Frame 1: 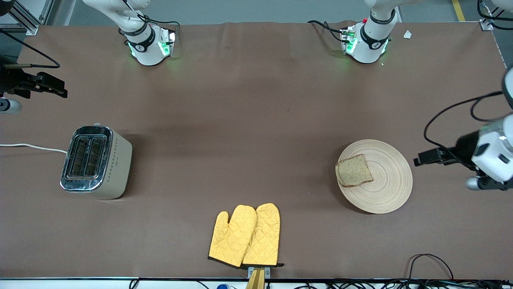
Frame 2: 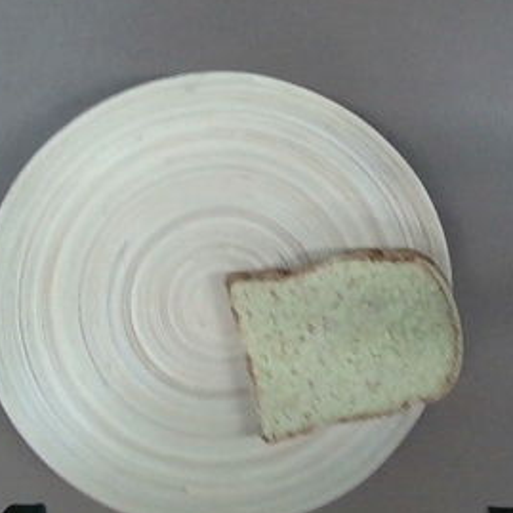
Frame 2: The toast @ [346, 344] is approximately 5.6 inches in width.
